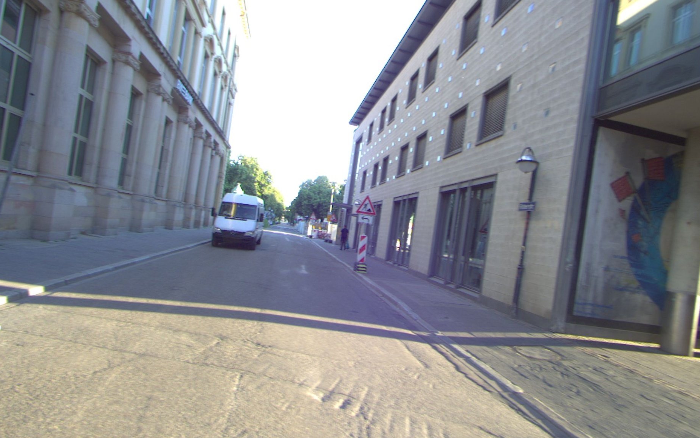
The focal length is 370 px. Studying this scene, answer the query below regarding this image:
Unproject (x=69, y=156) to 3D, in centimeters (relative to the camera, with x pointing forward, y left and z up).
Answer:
(997, 745, 158)

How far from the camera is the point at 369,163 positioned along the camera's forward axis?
27473 mm

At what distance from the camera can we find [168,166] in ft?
63.9

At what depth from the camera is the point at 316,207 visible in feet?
250

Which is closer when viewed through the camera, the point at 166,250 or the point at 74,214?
the point at 74,214

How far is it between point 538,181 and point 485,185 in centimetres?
252

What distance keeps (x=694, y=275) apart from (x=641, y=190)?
5.88 feet

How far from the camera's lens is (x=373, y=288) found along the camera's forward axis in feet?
37.1

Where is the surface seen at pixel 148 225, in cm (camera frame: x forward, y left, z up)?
(1607, 866, -30)

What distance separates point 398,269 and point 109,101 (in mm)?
12819

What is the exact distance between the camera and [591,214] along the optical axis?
7.42m

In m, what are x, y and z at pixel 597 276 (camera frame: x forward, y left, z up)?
(7.46, -4.97, -1.11)

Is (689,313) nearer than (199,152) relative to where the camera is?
Yes

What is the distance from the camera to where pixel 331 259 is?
2029 centimetres

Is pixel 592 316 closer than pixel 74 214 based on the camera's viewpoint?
Yes

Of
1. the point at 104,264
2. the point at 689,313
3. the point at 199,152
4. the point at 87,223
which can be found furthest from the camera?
the point at 199,152

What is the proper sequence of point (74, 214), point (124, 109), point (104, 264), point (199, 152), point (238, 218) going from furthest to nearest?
point (199, 152) → point (238, 218) → point (124, 109) → point (74, 214) → point (104, 264)

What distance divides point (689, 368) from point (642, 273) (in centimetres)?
215

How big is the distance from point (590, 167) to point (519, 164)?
4.41 feet

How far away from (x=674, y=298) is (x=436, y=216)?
7661 mm

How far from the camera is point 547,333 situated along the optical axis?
7272mm

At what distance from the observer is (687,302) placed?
274 inches

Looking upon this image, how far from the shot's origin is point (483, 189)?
11.2 meters
